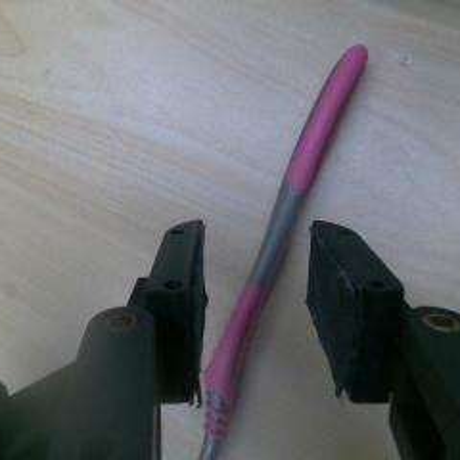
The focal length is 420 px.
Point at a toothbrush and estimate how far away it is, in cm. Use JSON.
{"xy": [221, 376], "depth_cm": 13.6}
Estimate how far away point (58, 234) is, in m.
0.157
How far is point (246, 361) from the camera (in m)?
0.140
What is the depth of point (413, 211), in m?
0.129
